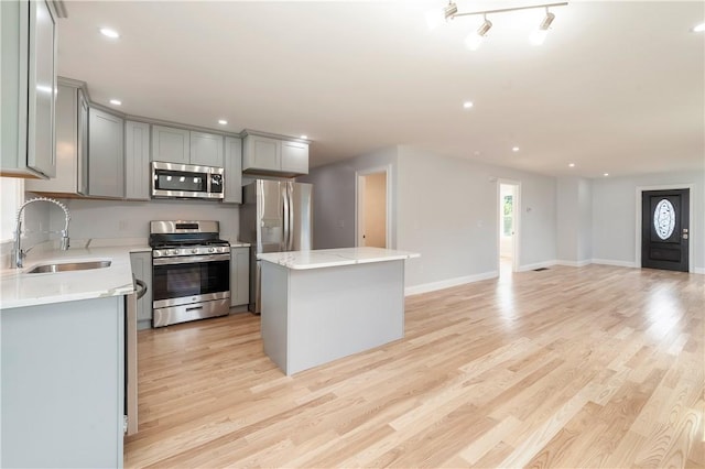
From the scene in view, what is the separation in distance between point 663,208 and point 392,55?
8937mm

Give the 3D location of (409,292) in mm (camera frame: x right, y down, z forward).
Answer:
(912, 929, 5078)

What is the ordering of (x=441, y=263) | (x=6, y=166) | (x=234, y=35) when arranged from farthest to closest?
(x=441, y=263)
(x=234, y=35)
(x=6, y=166)

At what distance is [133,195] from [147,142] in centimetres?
64

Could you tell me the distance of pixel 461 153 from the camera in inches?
215

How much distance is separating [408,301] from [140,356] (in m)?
3.33

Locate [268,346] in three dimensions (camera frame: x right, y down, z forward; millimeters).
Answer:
(-749, 994, 2811)

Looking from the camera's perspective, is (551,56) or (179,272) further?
(179,272)

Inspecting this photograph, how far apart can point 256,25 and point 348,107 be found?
1.45 metres

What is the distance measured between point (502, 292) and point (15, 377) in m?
5.58

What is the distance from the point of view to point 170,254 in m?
3.53

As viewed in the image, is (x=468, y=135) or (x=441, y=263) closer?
(x=468, y=135)

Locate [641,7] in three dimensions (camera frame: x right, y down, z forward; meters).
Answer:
(1.61, -1.27, 1.76)

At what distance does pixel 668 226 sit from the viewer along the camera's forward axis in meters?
7.53

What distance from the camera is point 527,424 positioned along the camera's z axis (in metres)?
1.90

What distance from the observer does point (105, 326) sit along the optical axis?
4.50 ft

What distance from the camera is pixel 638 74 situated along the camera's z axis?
253cm

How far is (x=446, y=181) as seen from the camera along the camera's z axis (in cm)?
565

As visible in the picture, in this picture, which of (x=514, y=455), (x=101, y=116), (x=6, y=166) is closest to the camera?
(x=6, y=166)

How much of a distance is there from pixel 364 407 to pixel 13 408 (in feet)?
5.50

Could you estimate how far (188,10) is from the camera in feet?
5.98

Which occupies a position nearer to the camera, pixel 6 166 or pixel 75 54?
pixel 6 166

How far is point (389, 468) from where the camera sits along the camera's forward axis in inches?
61.3
